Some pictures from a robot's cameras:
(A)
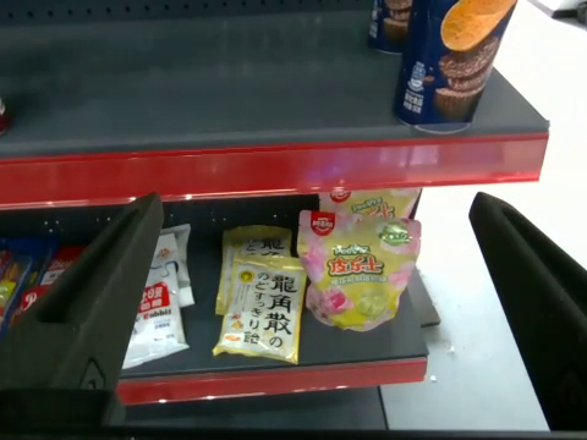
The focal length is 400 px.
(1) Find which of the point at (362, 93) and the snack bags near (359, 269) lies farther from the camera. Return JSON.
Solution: {"value": "snack bags near (359, 269)"}
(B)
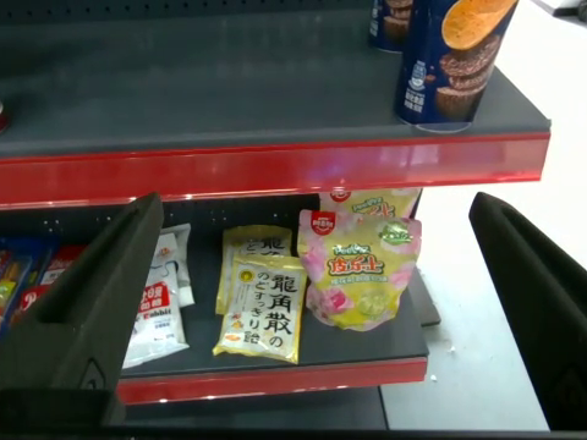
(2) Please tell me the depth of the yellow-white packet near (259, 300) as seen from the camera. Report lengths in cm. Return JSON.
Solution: {"value_cm": 69.1}
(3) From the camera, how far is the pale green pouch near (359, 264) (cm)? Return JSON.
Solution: {"value_cm": 61.0}
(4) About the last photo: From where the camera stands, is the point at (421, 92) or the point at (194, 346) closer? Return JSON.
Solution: {"value": "point at (421, 92)"}
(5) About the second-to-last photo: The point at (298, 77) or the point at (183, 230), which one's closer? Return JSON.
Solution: {"value": "point at (298, 77)"}
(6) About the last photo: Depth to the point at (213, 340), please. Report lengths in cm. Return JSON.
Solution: {"value_cm": 65.7}
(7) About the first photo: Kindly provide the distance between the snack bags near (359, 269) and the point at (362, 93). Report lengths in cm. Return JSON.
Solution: {"value_cm": 31.7}
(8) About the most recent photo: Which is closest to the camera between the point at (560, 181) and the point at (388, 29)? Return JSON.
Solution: {"value": "point at (388, 29)"}
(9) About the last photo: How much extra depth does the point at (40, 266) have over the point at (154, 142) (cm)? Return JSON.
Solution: {"value_cm": 40.7}
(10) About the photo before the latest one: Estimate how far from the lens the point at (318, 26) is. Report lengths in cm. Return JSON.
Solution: {"value_cm": 49.3}
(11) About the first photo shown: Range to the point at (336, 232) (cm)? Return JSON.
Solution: {"value_cm": 59.2}
